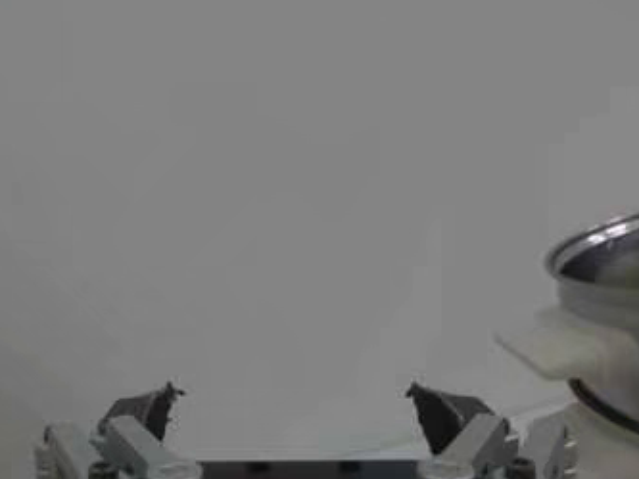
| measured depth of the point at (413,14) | 26 inches |
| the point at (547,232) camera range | 27 inches |
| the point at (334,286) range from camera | 27 inches |
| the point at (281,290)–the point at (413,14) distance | 12 inches |
